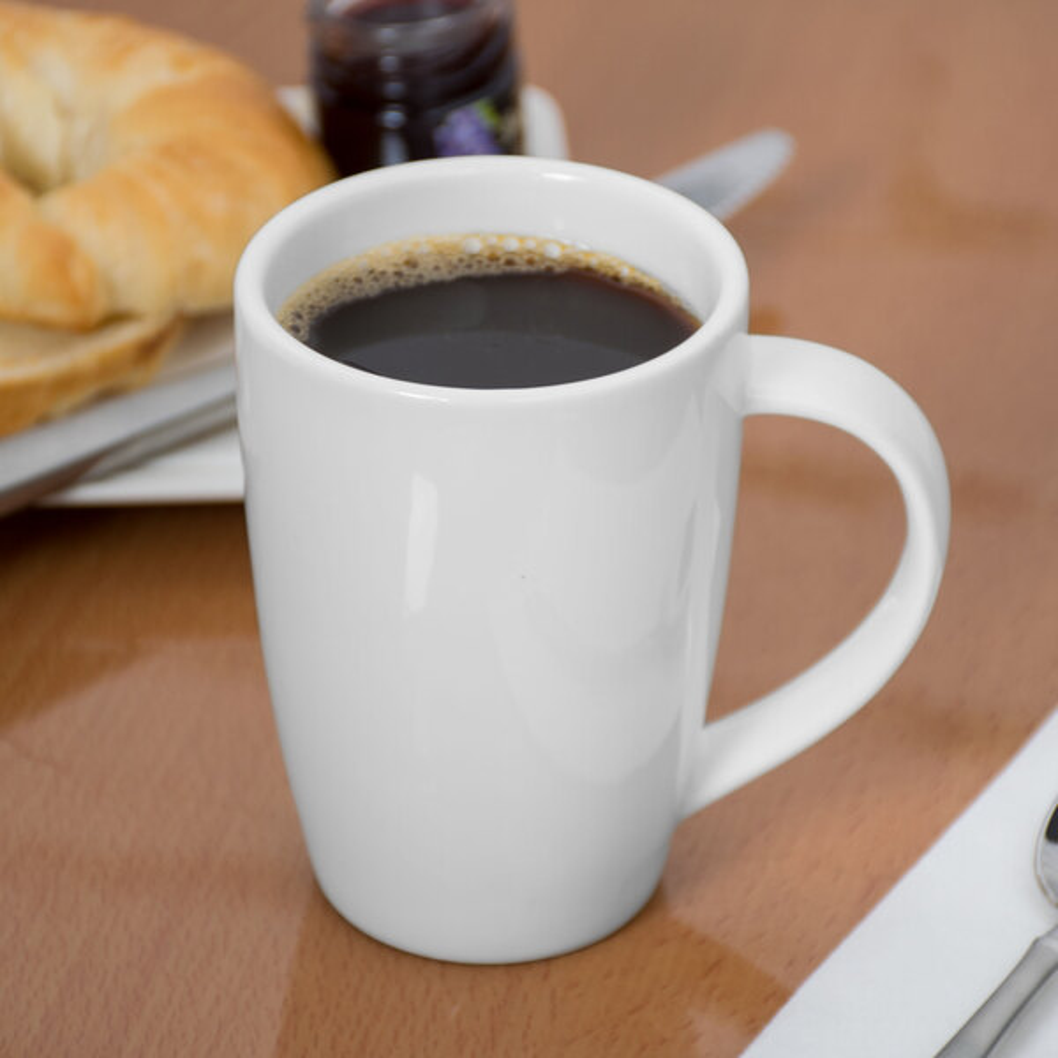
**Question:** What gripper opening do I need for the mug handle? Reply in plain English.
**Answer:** The mug handle measures 4.3 cm across.

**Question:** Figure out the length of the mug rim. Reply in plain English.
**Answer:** Measured end to end, the mug rim is approximately 8.3 cm.

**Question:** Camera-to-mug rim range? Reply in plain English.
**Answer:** Relative to the camera, the mug rim sits at a depth of 43.9 cm.

